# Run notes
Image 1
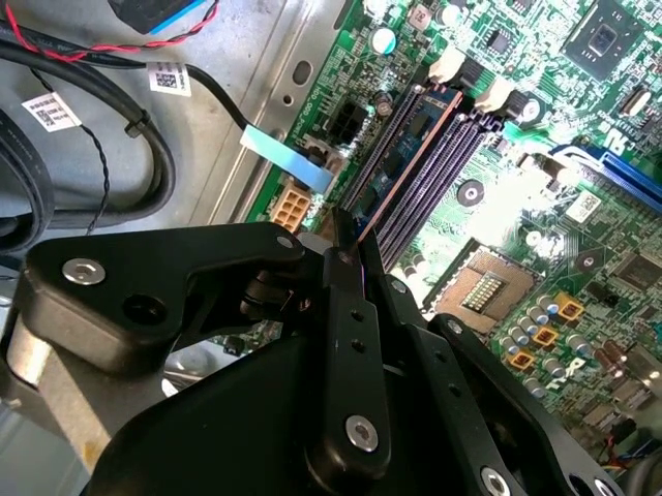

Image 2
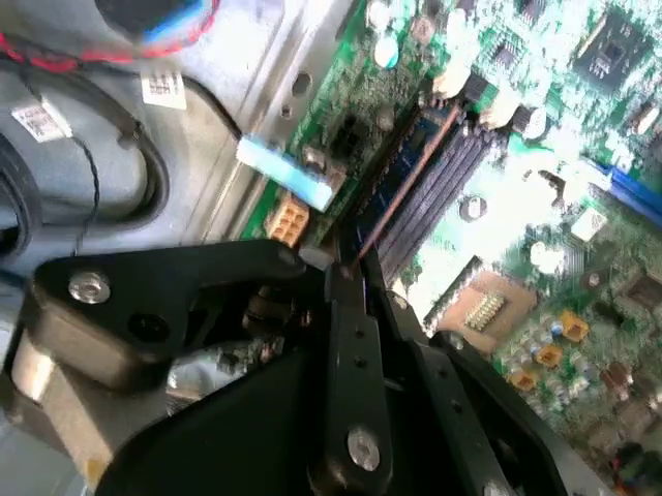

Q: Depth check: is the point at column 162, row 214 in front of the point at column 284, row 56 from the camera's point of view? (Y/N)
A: N
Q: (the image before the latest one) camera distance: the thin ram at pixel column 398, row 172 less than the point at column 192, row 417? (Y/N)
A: N
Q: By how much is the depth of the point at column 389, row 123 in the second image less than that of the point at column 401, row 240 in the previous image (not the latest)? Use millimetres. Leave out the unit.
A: 37
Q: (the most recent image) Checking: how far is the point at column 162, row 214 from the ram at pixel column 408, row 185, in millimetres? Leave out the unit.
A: 108
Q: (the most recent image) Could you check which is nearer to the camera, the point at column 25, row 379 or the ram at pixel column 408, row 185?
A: point at column 25, row 379
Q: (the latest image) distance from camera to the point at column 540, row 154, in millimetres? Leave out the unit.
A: 161
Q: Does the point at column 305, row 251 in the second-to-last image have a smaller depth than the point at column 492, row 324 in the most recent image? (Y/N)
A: Y
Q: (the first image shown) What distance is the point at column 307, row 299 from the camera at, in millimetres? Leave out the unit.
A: 109
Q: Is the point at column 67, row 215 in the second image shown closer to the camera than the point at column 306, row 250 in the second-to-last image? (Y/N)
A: N
